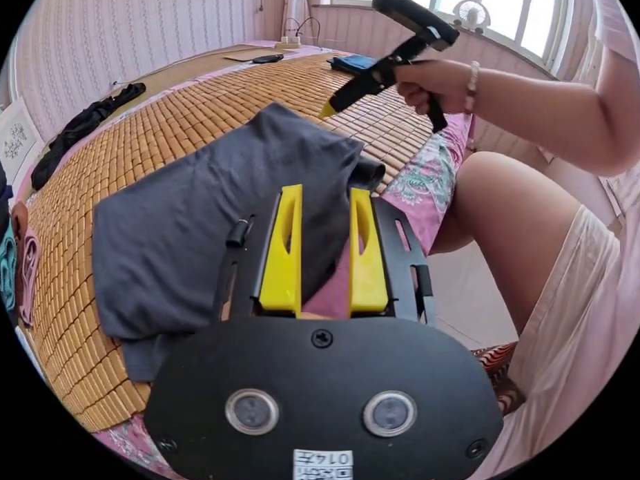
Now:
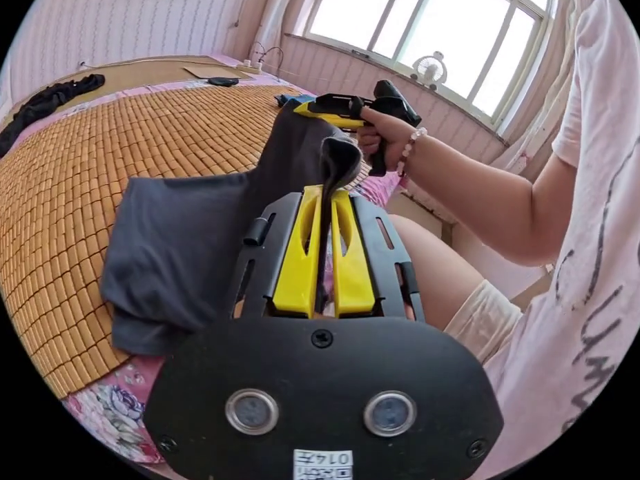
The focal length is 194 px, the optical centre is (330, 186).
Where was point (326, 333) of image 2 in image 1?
on the gripper
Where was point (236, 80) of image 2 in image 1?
[281, 55]
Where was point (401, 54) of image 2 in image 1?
[438, 2]
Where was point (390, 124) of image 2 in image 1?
moved
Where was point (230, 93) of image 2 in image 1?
[279, 66]
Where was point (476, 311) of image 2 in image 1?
[582, 232]
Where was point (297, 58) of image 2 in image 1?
[332, 25]
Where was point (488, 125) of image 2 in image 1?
[541, 65]
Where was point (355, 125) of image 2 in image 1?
moved
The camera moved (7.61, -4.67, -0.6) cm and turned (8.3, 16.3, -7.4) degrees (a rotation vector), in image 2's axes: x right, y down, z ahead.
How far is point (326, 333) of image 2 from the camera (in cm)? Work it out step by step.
In image 1: it moves with the camera, so can't triangulate
Estimated depth ≈ 4.8 cm
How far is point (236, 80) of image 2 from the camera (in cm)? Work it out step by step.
In image 1: (281, 55)
Lens distortion: too large to triangulate
Estimated depth ≈ 89.5 cm
